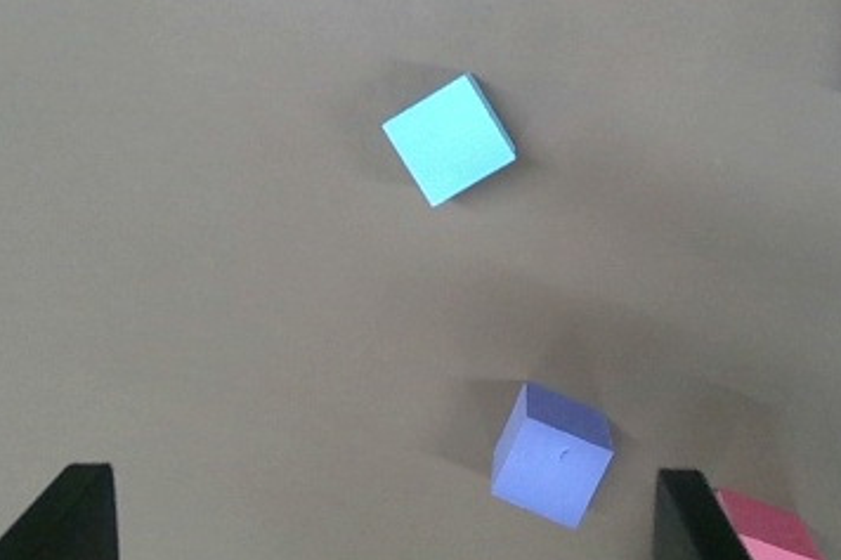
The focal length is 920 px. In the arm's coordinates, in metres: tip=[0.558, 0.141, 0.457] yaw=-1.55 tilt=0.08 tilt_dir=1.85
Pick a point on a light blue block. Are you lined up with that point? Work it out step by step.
Light blue block: at (452, 142)
Where the gripper would land: (478, 192)
Offset right in the picture: about -0.013 m
Offset up in the picture: about 0.039 m
Picture right, in the arm's axes = (cos(yaw), sin(yaw)) = (cos(-1.55), sin(-1.55)) = (0.021, -1.000)
Picture up, in the arm's axes = (-sin(yaw), cos(yaw)) = (1.000, 0.021)
Move = offset right * picture right + offset up * picture up = -0.013 * (0.021, -1.000) + 0.039 * (1.000, 0.021) = (0.039, 0.014) m
New position = tip + move = (0.558, 0.141) + (0.039, 0.014) = (0.597, 0.155) m
Length of the move = sqrt(0.039^2 + 0.014^2) = 0.041 m
Lined up (within 0.02 m)? 0.041 >= 0.02, so no
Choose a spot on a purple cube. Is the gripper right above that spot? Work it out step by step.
Purple cube: at (553, 454)
Where the gripper would land: (478, 192)
Offset right in the picture: about 0.047 m
Offset up in the picture: about -0.163 m
Picture right, in the arm's axes = (cos(yaw), sin(yaw)) = (cos(-1.55), sin(-1.55)) = (0.021, -1.000)
Picture up, in the arm's axes = (-sin(yaw), cos(yaw)) = (1.000, 0.021)
Move = offset right * picture right + offset up * picture up = 0.047 * (0.021, -1.000) + (-0.163) * (1.000, 0.021) = (-0.162, -0.050) m
New position = tip + move = (0.558, 0.141) + (-0.162, -0.050) = (0.396, 0.091) m
Length of the move = sqrt((-0.162)^2 + (-0.050)^2) = 0.170 m
Lined up (within 0.02 m)? 0.170 >= 0.02, so no
